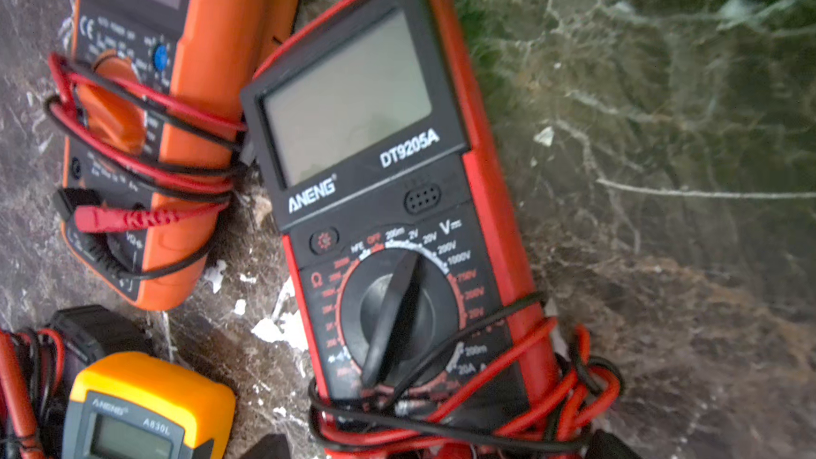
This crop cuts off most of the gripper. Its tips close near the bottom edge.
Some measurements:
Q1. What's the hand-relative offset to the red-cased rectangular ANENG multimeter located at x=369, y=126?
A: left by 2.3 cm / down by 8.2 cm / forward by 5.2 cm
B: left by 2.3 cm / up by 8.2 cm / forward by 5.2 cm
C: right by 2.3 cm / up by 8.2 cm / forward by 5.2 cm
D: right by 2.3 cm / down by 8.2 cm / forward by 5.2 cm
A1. B

